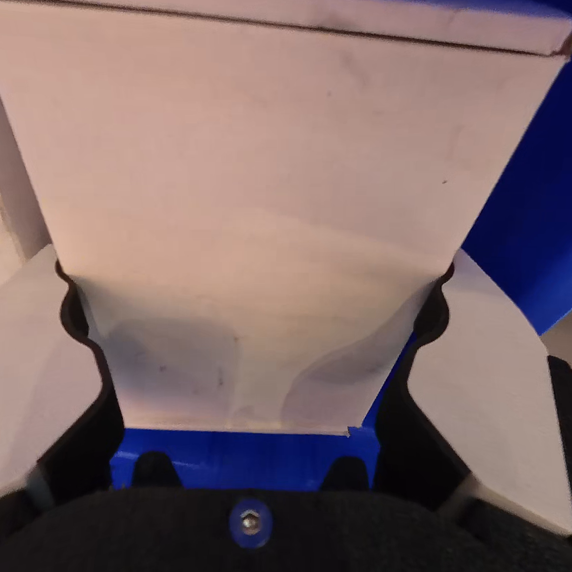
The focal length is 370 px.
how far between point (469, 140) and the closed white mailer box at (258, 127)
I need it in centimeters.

4.4 centimeters

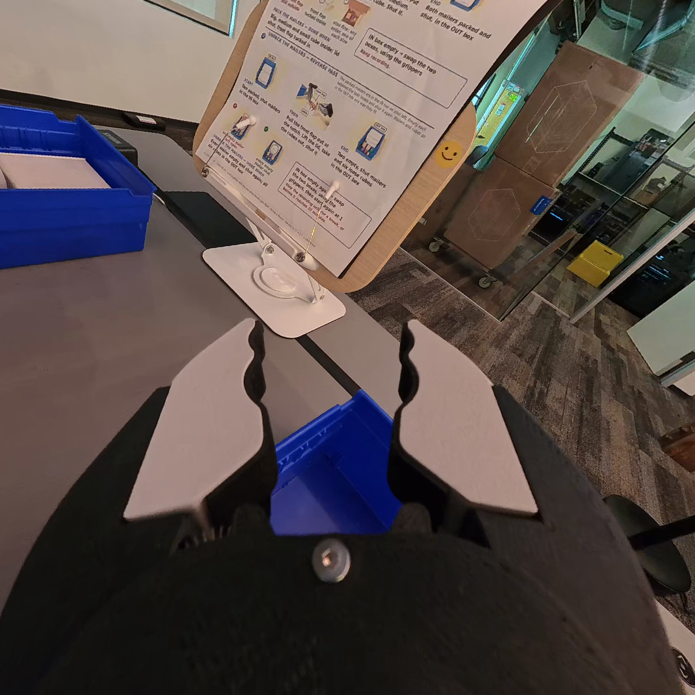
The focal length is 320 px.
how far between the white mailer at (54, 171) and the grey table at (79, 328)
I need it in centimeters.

25.3 centimeters

